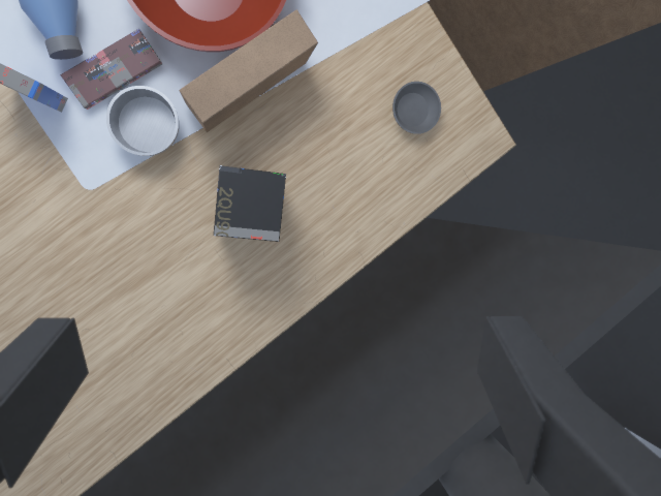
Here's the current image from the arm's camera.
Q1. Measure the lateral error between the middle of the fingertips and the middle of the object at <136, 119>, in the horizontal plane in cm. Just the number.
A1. 14.1

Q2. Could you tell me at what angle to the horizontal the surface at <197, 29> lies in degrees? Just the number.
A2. 38

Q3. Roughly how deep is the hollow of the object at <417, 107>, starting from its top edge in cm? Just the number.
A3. 1.4

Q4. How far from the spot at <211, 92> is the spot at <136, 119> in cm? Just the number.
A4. 11.1

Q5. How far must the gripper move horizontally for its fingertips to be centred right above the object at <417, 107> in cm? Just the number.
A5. 23.9

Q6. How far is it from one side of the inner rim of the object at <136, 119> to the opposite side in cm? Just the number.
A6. 6.2

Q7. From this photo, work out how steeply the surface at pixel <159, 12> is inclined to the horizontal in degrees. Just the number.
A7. 45

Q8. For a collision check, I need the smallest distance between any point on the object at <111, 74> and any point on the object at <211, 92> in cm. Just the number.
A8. 4.6

